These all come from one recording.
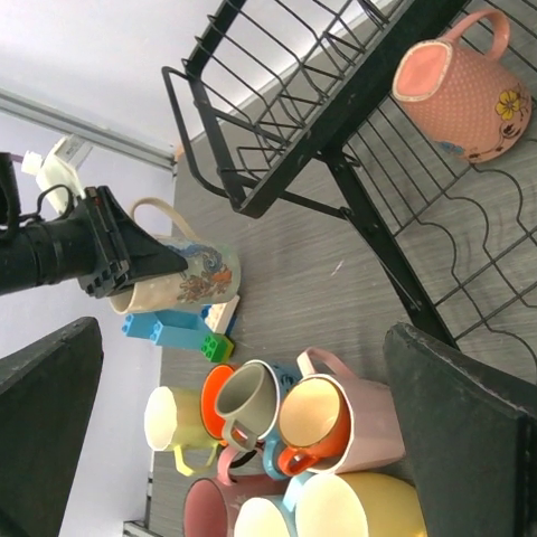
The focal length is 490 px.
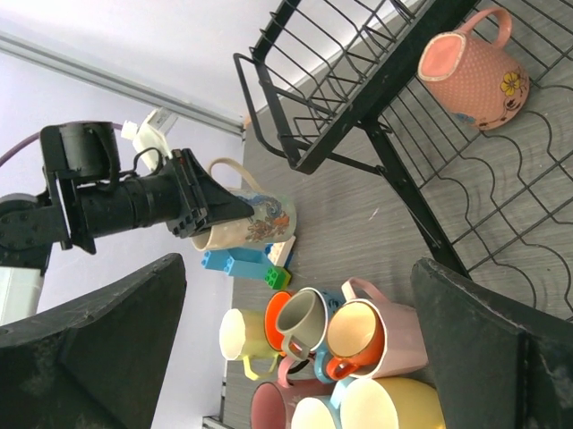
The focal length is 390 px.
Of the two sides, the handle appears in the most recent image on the right.
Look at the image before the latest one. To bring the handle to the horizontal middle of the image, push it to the left.
